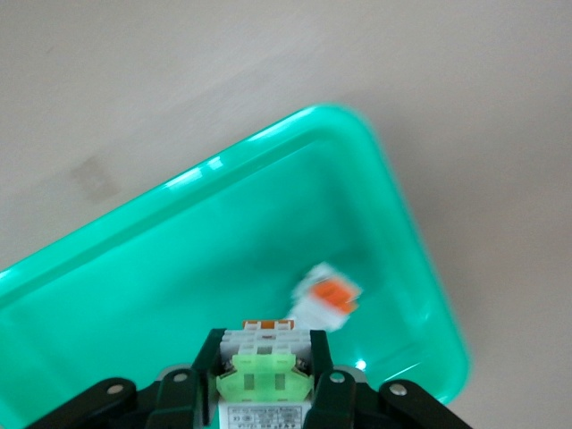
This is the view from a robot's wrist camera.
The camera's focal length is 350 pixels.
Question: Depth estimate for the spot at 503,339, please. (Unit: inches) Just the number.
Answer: 12.2

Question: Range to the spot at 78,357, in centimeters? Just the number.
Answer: 27.8

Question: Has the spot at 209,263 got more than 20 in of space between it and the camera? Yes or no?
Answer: no

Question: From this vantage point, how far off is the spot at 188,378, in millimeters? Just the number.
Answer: 115

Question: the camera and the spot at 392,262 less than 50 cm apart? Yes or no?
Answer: yes

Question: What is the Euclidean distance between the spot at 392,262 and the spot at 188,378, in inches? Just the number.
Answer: 7.6

